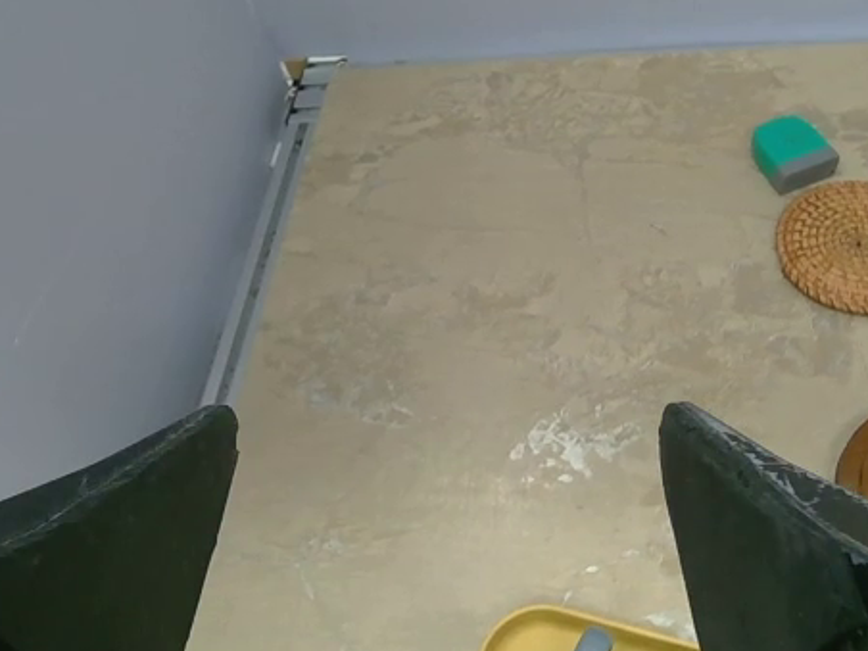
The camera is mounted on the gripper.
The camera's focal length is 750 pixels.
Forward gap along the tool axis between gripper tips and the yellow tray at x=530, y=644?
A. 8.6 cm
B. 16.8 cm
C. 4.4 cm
C
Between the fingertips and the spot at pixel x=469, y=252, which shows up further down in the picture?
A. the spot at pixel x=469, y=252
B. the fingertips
B
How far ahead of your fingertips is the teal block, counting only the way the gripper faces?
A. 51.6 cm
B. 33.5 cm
B
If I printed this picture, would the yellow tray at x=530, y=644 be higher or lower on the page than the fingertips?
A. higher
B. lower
B
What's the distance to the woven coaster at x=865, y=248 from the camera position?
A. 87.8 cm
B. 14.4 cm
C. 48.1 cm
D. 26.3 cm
C
